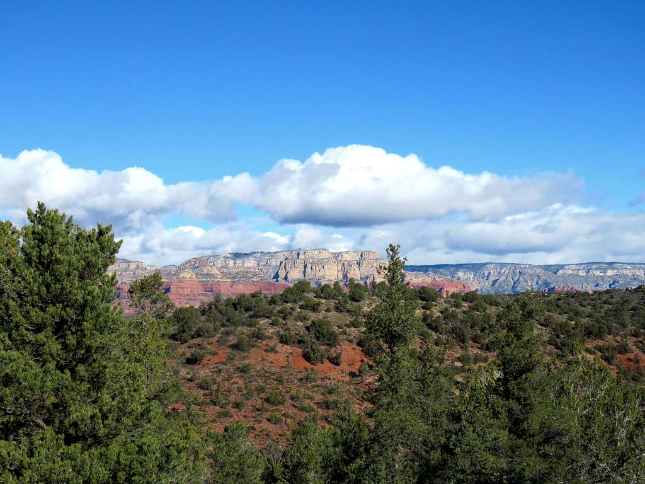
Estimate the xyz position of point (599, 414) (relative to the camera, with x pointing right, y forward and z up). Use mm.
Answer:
(13906, 25078, -8666)

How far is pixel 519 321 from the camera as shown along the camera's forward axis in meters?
28.9

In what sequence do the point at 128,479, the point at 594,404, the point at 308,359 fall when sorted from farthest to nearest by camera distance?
the point at 308,359 → the point at 594,404 → the point at 128,479

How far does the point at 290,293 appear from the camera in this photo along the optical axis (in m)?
67.9

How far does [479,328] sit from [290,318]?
22.9m

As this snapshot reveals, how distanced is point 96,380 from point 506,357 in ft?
68.5

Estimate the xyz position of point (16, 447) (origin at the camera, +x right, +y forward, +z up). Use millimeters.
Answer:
(-8803, 14375, -5890)

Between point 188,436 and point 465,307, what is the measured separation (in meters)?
54.9

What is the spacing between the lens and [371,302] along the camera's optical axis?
107 ft

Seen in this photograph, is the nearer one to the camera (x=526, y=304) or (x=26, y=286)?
(x=26, y=286)

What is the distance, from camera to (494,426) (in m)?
23.7

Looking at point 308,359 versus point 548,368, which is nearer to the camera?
point 548,368

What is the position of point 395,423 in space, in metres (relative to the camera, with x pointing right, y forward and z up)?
(3.53, 24.30, -8.82)

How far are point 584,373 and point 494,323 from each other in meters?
31.9

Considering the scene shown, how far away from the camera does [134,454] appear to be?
591 inches

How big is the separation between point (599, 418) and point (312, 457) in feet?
47.0

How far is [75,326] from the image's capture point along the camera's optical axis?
1688 centimetres

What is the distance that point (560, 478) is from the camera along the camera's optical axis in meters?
21.5

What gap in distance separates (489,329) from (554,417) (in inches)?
1355

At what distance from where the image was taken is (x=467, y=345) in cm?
5709

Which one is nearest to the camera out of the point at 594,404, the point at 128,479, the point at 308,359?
the point at 128,479

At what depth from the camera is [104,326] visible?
1695cm

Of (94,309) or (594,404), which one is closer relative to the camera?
(94,309)
